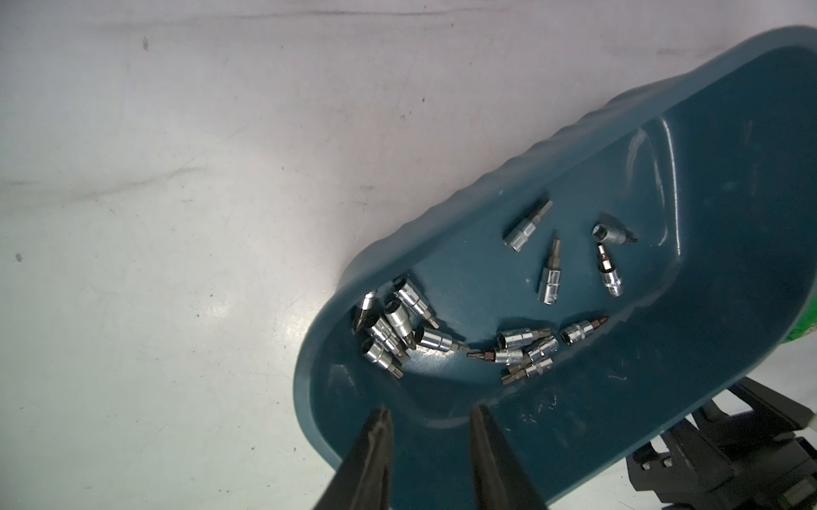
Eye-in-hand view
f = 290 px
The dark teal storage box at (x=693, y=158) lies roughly 20.4 centimeters from the fingertips.
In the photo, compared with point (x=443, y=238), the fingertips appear lower.
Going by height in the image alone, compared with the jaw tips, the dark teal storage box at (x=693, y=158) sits higher.
